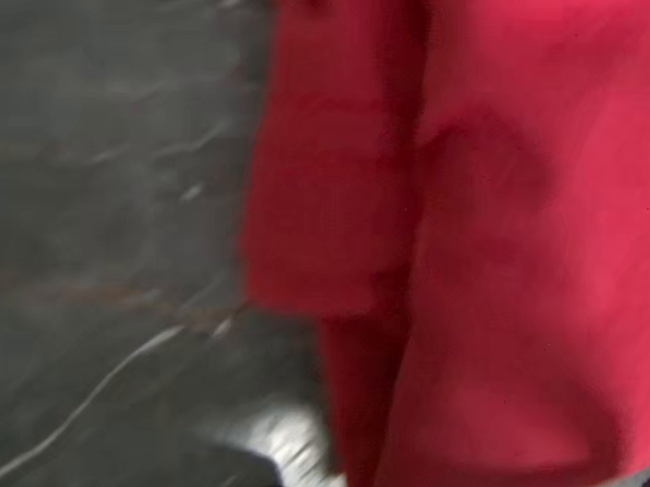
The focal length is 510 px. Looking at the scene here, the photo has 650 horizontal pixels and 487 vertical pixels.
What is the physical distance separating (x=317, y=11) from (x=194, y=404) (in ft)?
0.210

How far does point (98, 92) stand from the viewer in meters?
0.081

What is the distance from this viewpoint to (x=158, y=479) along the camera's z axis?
0.095 m

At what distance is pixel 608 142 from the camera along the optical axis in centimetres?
7.2

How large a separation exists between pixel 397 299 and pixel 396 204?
0.017 m

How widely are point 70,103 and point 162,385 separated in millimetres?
42

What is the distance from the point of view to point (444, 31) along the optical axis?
7.5cm

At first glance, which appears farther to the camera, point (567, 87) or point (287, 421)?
point (287, 421)

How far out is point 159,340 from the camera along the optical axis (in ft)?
0.297

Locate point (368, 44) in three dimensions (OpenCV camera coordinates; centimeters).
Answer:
(0.8, -3.1, 8.5)

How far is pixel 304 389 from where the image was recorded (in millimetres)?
101

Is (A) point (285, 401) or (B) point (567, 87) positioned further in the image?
(A) point (285, 401)

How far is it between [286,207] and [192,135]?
0.056 ft

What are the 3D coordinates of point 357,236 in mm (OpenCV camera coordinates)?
(7, -1, 92)

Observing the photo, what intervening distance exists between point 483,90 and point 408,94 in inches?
0.67

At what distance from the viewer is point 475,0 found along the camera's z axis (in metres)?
0.070

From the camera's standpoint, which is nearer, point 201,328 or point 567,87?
point 567,87

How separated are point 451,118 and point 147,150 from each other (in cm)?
4.5

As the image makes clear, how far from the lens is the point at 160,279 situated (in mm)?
89

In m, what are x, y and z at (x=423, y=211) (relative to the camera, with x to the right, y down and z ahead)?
(0.018, -0.005, 0.088)

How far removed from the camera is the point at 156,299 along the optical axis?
0.292 ft
